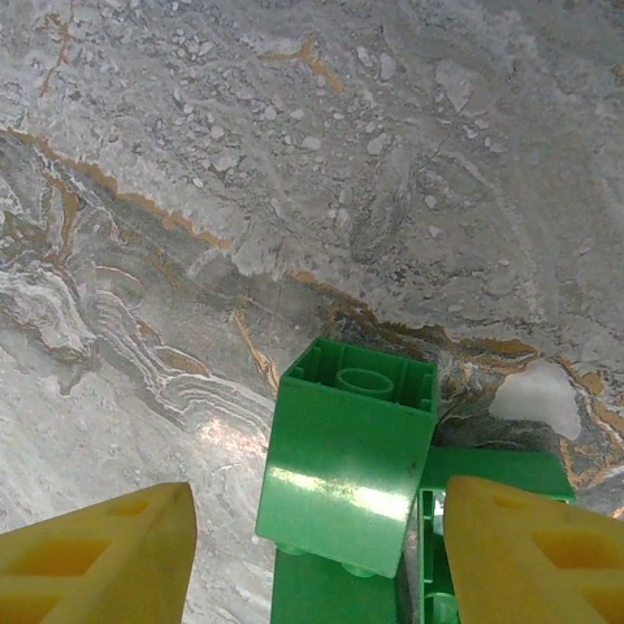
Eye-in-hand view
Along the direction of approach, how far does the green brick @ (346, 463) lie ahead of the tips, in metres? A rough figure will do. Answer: ~0.01 m
